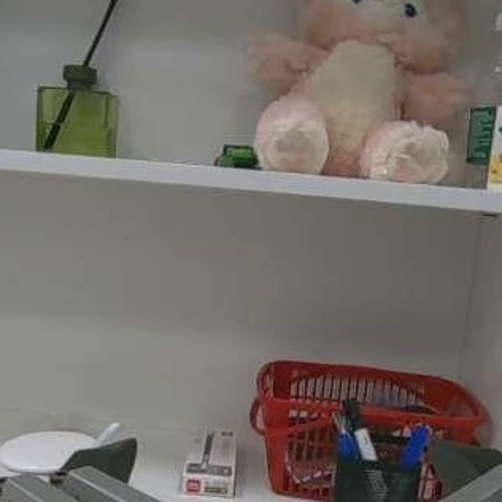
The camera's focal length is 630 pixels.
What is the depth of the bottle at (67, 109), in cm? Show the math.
True span ≈ 9.4 cm
Opposite edges: (37, 108), (116, 112)
Apparent span = √((116 - 37)² + (112 - 108)²) = 79 px
Depth = focal length · true span / apparent span = 630 · 9.4 / 79 = 75.0 cm
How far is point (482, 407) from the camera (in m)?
0.66
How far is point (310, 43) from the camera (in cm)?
68.1
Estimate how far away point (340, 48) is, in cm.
65.2
